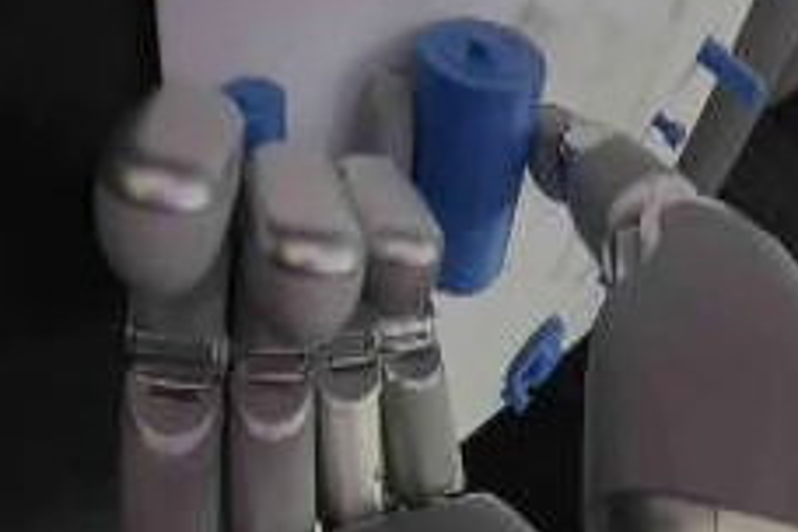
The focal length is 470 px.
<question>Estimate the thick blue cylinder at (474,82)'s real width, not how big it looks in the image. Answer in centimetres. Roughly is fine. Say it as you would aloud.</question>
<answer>three centimetres</answer>
